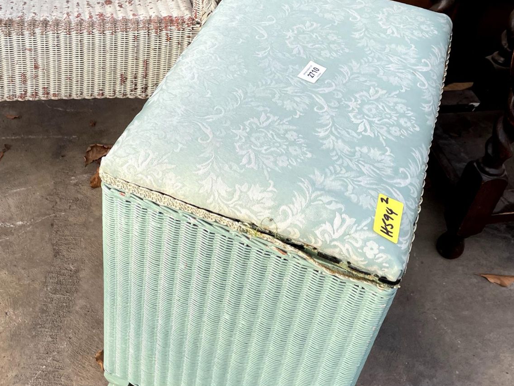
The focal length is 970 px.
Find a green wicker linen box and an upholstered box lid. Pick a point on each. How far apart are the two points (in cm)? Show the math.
Green wicker linen box: pixel (271, 207), depth ≈ 132.9 cm
Upholstered box lid: pixel (297, 118), depth ≈ 141.9 cm
Gap in the image plane ≈ 12.6 cm
Depth gap = 141.9 - 132.9 = 9.0 cm
Distance = sqrt(gap in the image plane^2 + depth gap^2) = sqrt(12.6^2 + 9.0^2) = 15.5 cm
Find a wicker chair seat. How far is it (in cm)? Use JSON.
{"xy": [65, 15], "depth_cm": 183.6}
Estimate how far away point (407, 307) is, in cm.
184.9
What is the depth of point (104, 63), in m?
1.88
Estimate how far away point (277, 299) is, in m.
1.38
